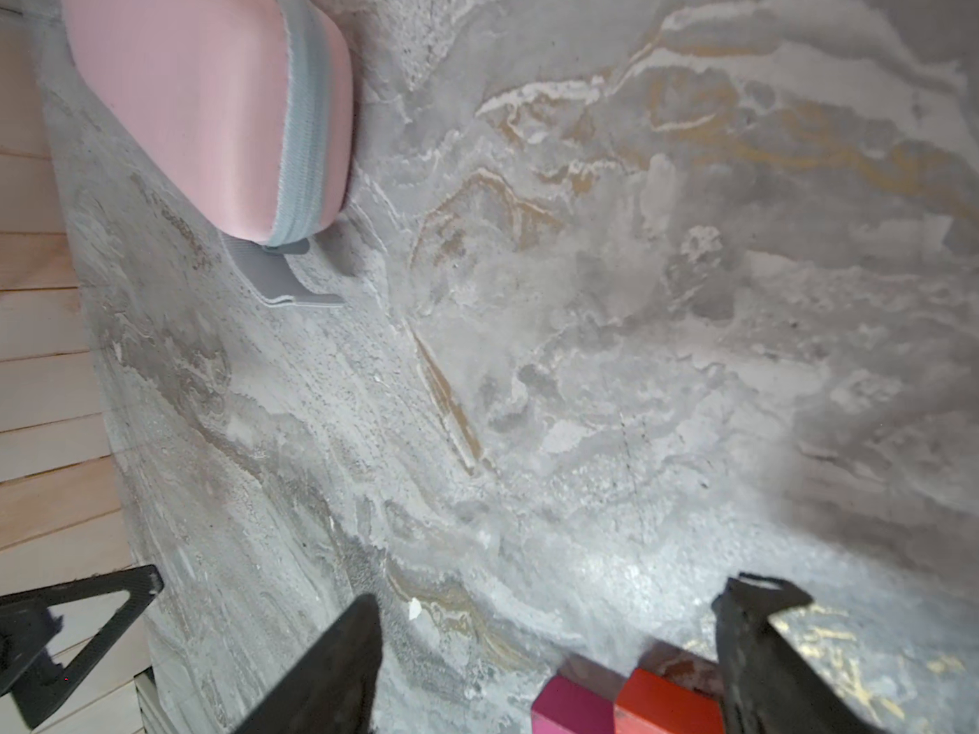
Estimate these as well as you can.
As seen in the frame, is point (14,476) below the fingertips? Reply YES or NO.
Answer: NO.
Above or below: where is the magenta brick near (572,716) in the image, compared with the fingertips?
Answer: In the image, the magenta brick near (572,716) is below the fingertips.
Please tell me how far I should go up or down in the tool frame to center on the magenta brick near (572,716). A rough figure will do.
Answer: Shift 7 centimeters down.
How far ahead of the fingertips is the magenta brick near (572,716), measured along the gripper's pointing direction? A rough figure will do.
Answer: Estimated 2 centimeters.
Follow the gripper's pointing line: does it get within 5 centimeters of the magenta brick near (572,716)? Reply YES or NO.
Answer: NO.
